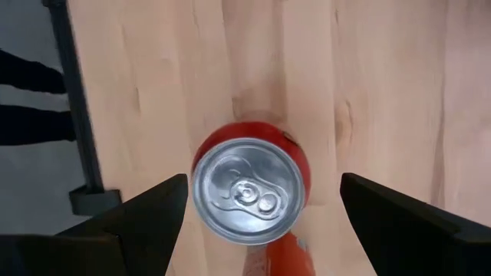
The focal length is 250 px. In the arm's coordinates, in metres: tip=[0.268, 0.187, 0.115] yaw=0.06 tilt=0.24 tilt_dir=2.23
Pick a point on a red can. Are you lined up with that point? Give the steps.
Red can: at (249, 192)
Where the gripper would land: (268, 177)
Gap right in the image ≈ -0.009 m
Gap up in the image ≈ -0.009 m
Image right, in the arm's axes = (cos(yaw), sin(yaw)) = (cos(0.06), sin(0.06)) = (0.998, 0.060)
Image up, in the arm's axes = (-sin(yaw), cos(yaw)) = (-0.060, 0.998)
Move = gap right · image right + gap up · image up = -0.009 · (0.998, 0.060) + (-0.009) · (-0.060, 0.998) = (-0.008, -0.010) m
Goal = tip + move = (0.268, 0.187) + (-0.008, -0.010) = (0.260, 0.177) m
Distance to move = √((-0.008)² + (-0.010)²) = 0.013 m
Lined up (within 0.02 m)? 0.013 < 0.02, so yes
